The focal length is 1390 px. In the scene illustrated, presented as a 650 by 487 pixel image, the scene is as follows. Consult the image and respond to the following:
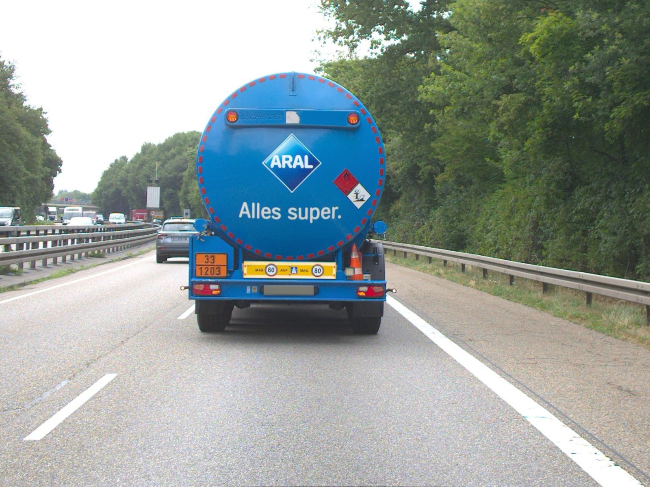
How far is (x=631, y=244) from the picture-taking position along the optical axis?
3230 cm

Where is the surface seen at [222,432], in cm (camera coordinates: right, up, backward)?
(-74, -136, -1007)

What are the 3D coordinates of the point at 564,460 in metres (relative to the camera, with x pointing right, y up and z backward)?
(1.53, -1.38, -8.88)

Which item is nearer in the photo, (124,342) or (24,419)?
(24,419)

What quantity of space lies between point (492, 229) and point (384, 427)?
4085 cm

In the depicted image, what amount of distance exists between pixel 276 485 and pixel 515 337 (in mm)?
12014

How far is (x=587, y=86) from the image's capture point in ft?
96.9

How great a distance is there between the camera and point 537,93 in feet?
110

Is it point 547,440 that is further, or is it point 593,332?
point 593,332

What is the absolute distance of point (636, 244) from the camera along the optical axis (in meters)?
32.6

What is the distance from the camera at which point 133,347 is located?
17146 mm

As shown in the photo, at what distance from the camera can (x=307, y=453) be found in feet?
30.3

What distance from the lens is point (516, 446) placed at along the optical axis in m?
9.48

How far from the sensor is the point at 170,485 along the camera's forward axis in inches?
313

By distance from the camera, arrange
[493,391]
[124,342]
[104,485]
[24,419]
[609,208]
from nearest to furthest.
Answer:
[104,485] < [24,419] < [493,391] < [124,342] < [609,208]

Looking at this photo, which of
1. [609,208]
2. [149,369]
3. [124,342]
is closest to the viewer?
[149,369]

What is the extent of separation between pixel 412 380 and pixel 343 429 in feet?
11.6

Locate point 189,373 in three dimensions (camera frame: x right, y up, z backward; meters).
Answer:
(-1.36, -1.30, -13.97)

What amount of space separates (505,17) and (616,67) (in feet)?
19.8

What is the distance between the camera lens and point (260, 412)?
37.0ft

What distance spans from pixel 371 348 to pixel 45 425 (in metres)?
7.83

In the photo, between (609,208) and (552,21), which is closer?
(552,21)

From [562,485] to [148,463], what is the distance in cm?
254
